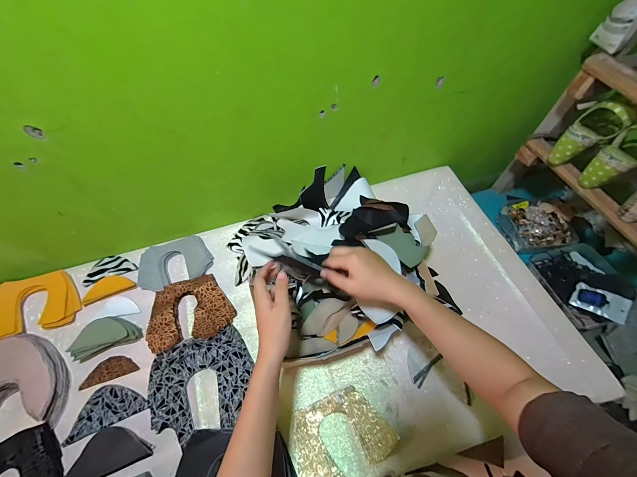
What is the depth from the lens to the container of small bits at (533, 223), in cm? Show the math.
Edges: (497, 226), (571, 226)
True span parallel to the image plane ≈ 21.8 cm
Span in the image = 571 − 497 = 74 px
Focal length ≈ 270 px
Depth = focal length × true span ÷ span in the image = 270 × 21.8 ÷ 74 = 79.5 cm
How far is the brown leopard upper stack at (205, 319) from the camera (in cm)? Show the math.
Edges: (145, 340), (236, 311)
True span parallel to the image plane ≈ 20.7 cm
Span in the image = √((236 − 145)² + (340 − 311)²) = 96 px
Depth = focal length × true span ÷ span in the image = 270 × 20.7 ÷ 96 = 58.2 cm
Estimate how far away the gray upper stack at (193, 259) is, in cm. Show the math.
Edges: (137, 282), (212, 255)
True span parallel to the image plane ≈ 19.1 cm
Span in the image = √((212 − 137)² + (282 − 255)²) = 80 px
Depth = focal length × true span ÷ span in the image = 270 × 19.1 ÷ 80 = 64.5 cm
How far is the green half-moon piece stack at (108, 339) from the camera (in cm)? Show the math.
Edges: (67, 351), (136, 324)
True span parallel to the image plane ≈ 15.2 cm
Span in the image = √((136 − 67)² + (351 − 324)²) = 74 px
Depth = focal length × true span ÷ span in the image = 270 × 15.2 ÷ 74 = 55.5 cm
